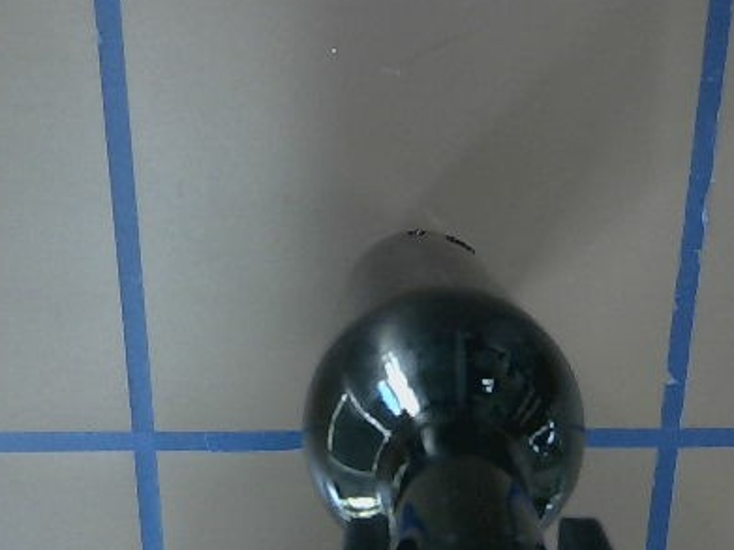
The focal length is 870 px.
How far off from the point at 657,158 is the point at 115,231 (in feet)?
0.755

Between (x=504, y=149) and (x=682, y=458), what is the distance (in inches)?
6.76

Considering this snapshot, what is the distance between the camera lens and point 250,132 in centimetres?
35.7

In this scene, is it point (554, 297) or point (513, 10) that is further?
point (554, 297)

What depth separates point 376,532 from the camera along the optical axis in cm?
15.3

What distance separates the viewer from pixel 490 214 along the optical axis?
366mm

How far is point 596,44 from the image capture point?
34.3 cm

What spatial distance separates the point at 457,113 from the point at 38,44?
168 millimetres

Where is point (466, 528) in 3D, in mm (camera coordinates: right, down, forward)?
(17, 43, 148)

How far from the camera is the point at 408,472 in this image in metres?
0.189

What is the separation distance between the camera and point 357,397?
0.216 metres

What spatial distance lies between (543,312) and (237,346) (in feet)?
0.446

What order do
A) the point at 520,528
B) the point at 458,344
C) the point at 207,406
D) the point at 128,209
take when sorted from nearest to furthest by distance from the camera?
the point at 520,528
the point at 458,344
the point at 128,209
the point at 207,406

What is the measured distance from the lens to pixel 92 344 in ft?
1.274

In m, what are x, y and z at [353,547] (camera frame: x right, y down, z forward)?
(-0.002, 0.046, 0.147)

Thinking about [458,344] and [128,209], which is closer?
[458,344]

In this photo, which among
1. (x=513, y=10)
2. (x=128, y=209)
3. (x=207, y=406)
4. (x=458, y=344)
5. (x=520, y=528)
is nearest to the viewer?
(x=520, y=528)

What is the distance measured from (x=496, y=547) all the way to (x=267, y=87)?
25.0 centimetres

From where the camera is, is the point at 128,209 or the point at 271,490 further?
the point at 271,490

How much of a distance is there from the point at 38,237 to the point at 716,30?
0.958 ft

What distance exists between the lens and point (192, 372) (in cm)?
39.2

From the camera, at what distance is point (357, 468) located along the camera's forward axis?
0.688ft

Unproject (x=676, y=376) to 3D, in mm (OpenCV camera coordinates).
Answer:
(140, 46, 389)
